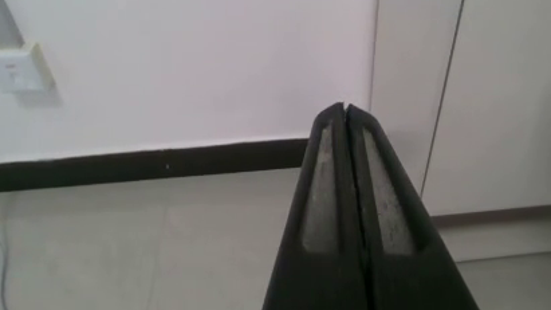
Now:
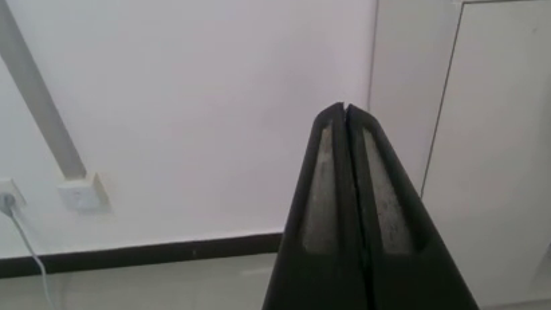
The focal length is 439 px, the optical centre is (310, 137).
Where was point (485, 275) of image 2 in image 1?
[541, 146]
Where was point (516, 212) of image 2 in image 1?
out of view
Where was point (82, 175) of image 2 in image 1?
[17, 42]
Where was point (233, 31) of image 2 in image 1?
out of view
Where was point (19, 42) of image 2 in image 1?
out of view
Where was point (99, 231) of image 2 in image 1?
[48, 132]
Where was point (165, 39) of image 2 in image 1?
out of view
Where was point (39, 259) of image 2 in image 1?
out of view
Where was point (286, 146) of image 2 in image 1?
[276, 8]
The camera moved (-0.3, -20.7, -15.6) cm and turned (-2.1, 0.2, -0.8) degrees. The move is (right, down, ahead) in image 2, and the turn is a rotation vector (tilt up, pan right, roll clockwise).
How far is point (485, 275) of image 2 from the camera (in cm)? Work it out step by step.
In image 1: (541, 146)
Lens distortion: small
With the camera's turn undone = (541, 146) rotated by (2.1, -0.2, 0.8) degrees = (539, 133)
Disparity in y = 133 − 275 = -142 px
Pixels from centre = 133 − 137 = -4 px
Depth = (focal length × move down − pixels from centre × move ahead) ÷ disparity = (439 × (-20.7) − (-4) × (-15.6)) ÷ (-142) = (-9087.3 − 62.4) ÷ (-142) = -9149.7 ÷ (-142) = 64.4 cm
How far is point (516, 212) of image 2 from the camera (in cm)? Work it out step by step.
In image 1: out of view, so can't triangulate
Depth by eye ≈ 53.9 cm
